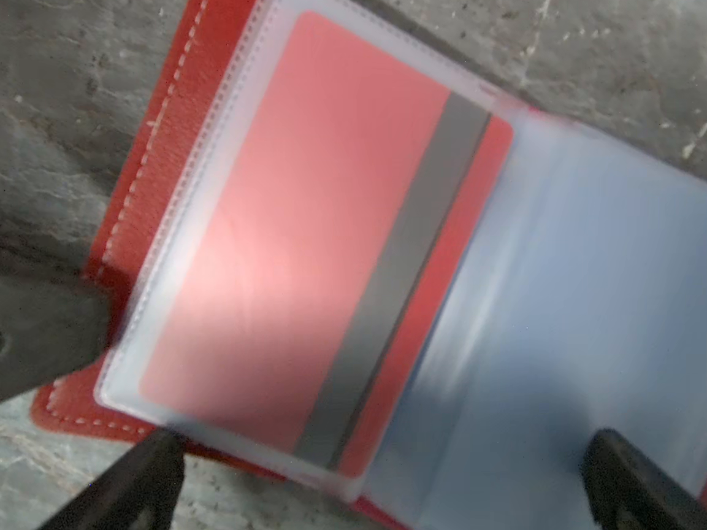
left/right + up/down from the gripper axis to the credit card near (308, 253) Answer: 1.6 cm to the left and 4.0 cm up
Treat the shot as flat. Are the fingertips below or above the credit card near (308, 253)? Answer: Below
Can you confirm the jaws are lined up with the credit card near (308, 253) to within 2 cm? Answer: Nope
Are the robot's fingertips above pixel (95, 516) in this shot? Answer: Yep
